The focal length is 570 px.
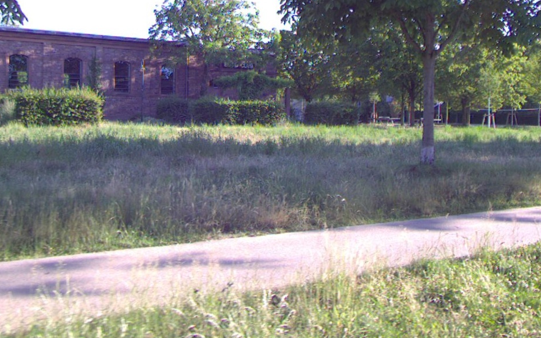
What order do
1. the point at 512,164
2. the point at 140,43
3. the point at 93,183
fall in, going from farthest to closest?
the point at 140,43 → the point at 512,164 → the point at 93,183

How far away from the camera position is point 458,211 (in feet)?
25.9

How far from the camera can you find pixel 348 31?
1272cm

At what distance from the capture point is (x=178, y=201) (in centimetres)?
684

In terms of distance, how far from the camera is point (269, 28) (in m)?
48.4

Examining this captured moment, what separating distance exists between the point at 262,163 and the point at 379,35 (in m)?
39.5

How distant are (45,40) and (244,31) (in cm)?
1590

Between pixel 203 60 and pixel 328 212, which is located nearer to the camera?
pixel 328 212

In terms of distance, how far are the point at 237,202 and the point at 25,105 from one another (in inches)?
999

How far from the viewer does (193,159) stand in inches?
384

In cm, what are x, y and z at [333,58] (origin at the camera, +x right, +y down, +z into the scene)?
(604, -1044, 5622)

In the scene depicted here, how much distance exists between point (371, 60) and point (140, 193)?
140 ft

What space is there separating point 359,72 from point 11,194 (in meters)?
52.6

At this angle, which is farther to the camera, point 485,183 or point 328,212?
point 485,183

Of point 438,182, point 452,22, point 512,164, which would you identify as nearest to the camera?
point 438,182

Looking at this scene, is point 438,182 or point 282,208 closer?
point 282,208

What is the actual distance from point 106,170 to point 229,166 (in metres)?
1.90

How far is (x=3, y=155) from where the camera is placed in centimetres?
908

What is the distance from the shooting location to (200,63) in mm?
48122

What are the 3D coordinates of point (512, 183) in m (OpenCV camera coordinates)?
(4.13, 0.22, 10.42)

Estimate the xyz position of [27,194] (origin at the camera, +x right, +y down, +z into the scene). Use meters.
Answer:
(-2.70, 0.28, 6.18)

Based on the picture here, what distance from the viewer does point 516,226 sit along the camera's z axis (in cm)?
717

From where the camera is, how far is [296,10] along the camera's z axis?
33.0 ft
